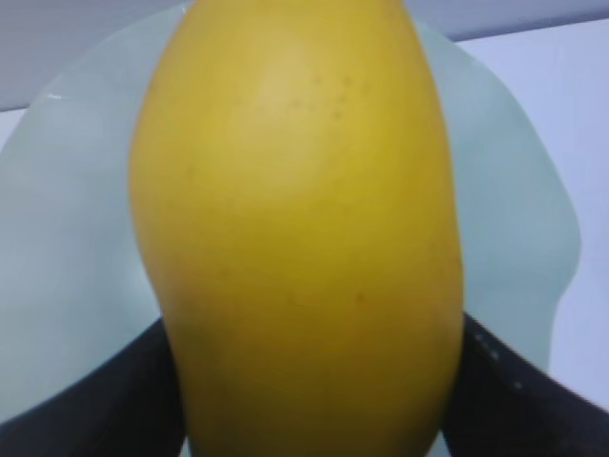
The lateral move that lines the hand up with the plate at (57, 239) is 3.9 inches to the left.
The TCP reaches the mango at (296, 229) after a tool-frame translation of 0.2 inches to the left, 1.8 inches up and 1.2 inches back.
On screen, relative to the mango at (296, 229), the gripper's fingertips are lower.
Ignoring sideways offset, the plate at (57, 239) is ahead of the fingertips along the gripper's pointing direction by 2.6 inches.
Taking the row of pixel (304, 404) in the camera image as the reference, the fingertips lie above it.
